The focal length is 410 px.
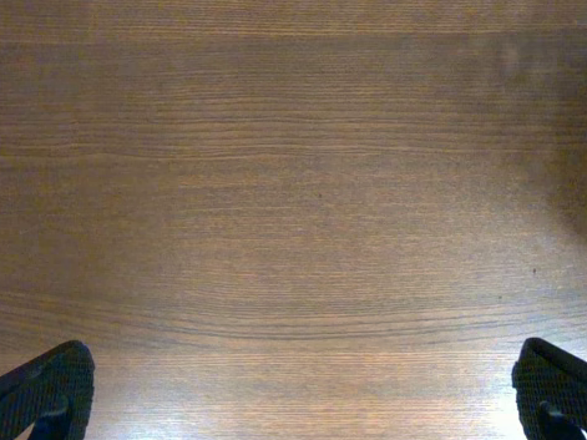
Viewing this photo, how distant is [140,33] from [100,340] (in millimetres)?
278

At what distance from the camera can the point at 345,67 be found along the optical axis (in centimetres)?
35.1

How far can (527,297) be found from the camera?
0.344 m

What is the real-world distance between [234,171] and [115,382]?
0.221 meters

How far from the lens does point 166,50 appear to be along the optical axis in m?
0.363

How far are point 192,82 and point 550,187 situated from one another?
0.328m

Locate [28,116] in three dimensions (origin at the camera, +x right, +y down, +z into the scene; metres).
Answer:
(-0.237, -0.093, 0.375)

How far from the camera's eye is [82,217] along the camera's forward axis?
37.4 centimetres

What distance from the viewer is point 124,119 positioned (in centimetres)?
36.8

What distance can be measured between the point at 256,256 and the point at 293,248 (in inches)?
1.33

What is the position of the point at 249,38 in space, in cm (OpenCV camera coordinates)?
(-3.8, -15.9, 35.7)

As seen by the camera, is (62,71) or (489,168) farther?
(62,71)

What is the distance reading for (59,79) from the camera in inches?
14.64

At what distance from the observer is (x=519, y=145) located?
1.116ft

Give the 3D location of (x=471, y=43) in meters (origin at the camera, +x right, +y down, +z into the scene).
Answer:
(0.155, -0.154, 0.341)

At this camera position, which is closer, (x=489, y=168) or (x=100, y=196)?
(x=489, y=168)

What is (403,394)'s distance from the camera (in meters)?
0.356

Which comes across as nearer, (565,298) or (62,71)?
(565,298)

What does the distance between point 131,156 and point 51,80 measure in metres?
0.099

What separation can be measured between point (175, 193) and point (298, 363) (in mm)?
187

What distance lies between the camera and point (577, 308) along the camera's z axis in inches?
13.41
